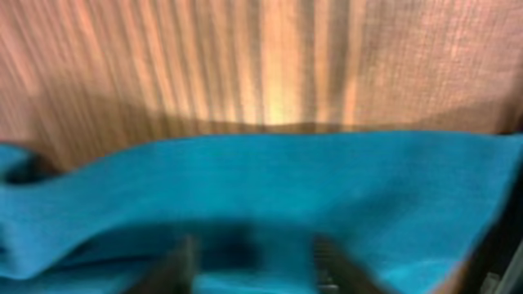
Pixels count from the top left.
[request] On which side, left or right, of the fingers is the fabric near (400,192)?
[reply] right
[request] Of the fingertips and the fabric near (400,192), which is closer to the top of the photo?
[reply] the fabric near (400,192)
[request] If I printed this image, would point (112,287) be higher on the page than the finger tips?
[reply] no
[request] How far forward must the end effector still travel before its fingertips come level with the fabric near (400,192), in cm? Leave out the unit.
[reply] 3.9
